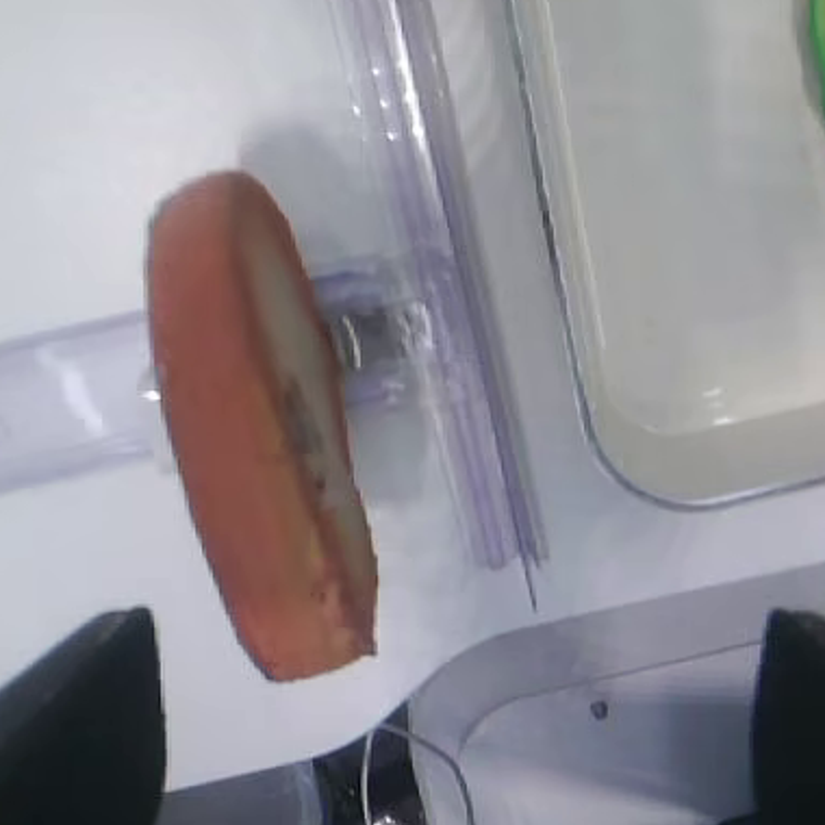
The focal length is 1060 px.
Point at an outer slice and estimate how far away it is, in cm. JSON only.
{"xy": [244, 350], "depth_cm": 16.2}
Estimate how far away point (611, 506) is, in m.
0.274
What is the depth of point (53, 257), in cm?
24.5
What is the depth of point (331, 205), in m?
0.247
